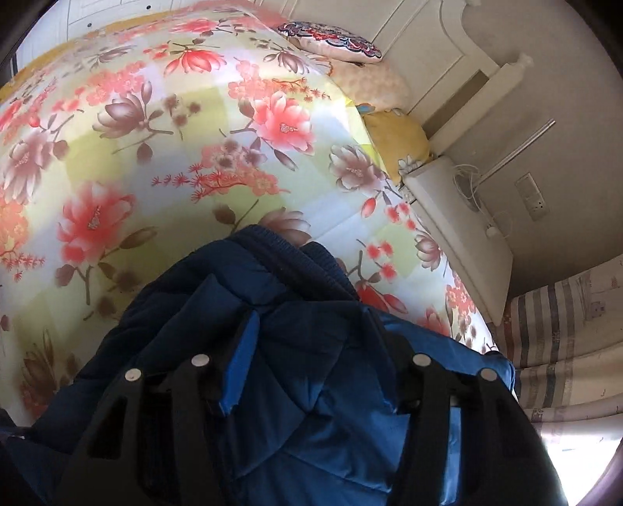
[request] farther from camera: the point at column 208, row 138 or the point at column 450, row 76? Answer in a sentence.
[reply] The point at column 450, row 76 is further away.
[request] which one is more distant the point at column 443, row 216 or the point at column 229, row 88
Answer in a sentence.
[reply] The point at column 443, row 216, it's more distant.
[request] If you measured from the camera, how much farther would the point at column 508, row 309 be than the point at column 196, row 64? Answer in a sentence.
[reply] The point at column 508, row 309 is farther by 0.417 m.
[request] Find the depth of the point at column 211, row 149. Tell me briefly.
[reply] Somewhere near 0.225 m.
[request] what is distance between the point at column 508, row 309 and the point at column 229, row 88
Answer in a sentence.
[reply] My estimate is 1.004 m.
